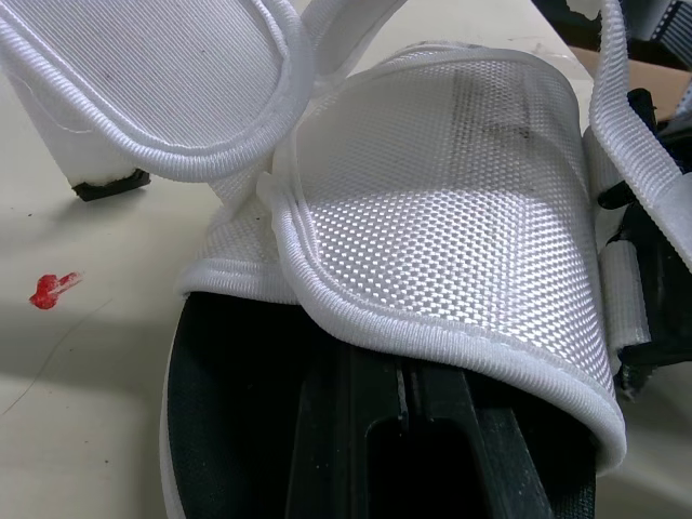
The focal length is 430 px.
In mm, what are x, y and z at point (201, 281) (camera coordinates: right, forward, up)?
(-30, 87, -5)

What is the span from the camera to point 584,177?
0.10 m

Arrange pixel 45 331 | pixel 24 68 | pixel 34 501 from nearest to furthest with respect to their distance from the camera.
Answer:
pixel 24 68 < pixel 34 501 < pixel 45 331

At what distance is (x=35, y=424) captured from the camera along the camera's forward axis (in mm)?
96

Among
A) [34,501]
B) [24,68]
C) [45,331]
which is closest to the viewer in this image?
[24,68]

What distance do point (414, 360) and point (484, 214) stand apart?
29 millimetres

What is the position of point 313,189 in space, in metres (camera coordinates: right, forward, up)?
(-0.007, 0.079, 0.013)

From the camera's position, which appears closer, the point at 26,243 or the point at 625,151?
the point at 625,151

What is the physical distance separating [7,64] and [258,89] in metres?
0.04

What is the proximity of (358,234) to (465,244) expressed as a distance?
1.8 centimetres

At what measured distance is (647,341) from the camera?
0.08m

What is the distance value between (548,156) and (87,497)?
4.65 inches

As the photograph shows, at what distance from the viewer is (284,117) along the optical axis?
0.08 metres

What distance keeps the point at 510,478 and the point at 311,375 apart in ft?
0.10

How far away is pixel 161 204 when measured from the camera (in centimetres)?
15.3

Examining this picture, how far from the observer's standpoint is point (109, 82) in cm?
6.8

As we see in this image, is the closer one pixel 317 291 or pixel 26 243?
pixel 317 291

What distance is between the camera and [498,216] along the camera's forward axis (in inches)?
2.90

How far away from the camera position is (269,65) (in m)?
0.07

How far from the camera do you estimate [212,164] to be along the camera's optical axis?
76 mm

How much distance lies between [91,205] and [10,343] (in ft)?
0.18

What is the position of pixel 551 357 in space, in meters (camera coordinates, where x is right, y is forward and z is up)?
(0.030, 0.063, -0.014)
